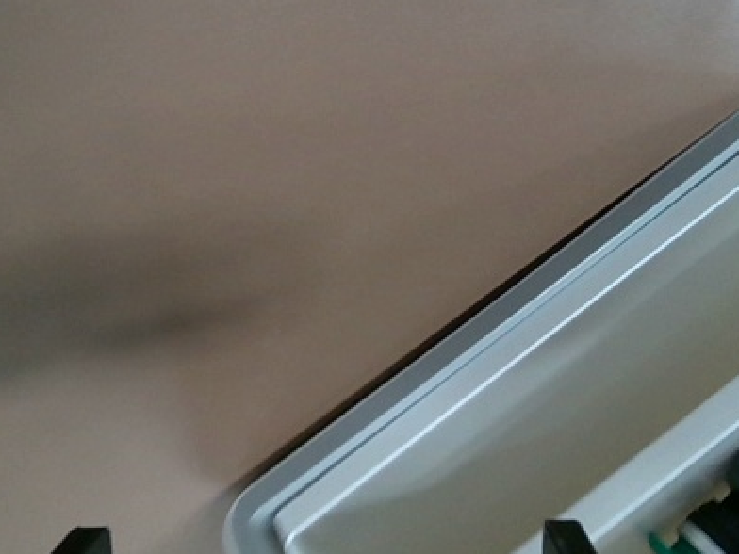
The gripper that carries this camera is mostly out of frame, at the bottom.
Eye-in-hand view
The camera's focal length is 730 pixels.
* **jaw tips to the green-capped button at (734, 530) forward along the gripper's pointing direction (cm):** 9.4
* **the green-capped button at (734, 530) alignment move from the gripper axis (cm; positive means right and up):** [13.9, -4.2]
